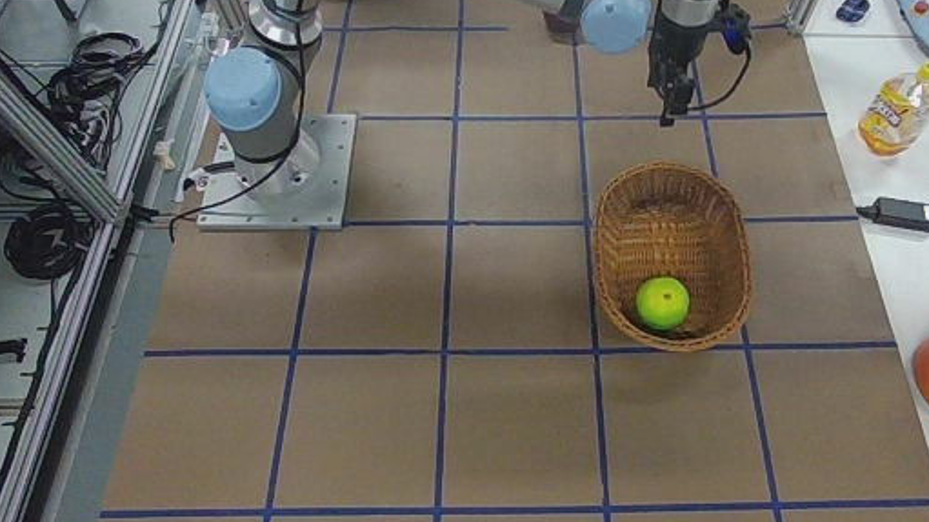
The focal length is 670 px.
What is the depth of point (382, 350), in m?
1.065
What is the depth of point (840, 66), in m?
1.463
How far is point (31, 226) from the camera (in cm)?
193.2
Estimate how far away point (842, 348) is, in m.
1.057
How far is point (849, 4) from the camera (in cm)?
153.7
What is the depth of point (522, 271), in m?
1.131
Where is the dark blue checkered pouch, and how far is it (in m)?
(853, 8), 1.528 m
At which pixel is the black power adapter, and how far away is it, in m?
(884, 210), 1.261 m
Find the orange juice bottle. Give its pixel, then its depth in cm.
(899, 110), 126.1 cm
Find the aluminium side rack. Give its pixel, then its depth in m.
(64, 64), 2.259 m
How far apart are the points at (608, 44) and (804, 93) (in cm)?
70.9
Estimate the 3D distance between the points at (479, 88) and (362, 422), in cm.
69.3
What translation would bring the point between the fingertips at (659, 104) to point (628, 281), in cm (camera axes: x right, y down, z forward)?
-4.4, 28.3, 3.2
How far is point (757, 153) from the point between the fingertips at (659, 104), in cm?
29.2
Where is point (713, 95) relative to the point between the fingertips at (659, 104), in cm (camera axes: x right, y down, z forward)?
16.0, -7.3, 24.7
